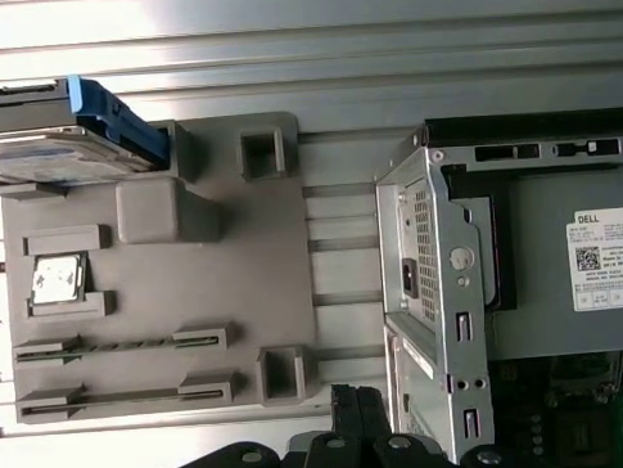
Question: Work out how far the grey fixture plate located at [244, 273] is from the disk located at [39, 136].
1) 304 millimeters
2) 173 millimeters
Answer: 2

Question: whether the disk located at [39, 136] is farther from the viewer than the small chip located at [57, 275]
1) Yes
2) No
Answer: 2

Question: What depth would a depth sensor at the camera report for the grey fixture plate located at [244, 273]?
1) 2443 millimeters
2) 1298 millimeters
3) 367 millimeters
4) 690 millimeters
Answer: 3

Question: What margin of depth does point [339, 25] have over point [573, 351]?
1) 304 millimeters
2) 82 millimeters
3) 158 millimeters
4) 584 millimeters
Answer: 3

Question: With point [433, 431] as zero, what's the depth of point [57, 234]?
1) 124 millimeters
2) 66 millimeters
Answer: 1

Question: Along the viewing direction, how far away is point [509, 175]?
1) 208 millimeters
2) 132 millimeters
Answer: 1

